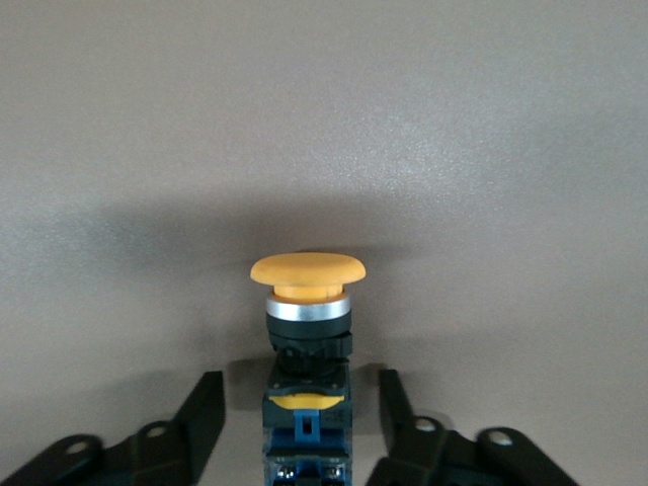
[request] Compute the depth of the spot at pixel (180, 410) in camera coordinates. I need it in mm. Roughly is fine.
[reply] Around 125 millimetres
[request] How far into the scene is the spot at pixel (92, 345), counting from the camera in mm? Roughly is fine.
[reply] Around 157 millimetres
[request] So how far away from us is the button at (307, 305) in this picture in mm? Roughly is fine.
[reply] Around 130 millimetres
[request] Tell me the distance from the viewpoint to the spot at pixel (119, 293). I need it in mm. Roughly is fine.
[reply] Around 155 millimetres
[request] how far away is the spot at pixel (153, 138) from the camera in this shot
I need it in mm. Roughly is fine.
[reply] Around 148 millimetres
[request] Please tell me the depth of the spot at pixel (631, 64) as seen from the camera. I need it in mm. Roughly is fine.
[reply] Around 144 millimetres
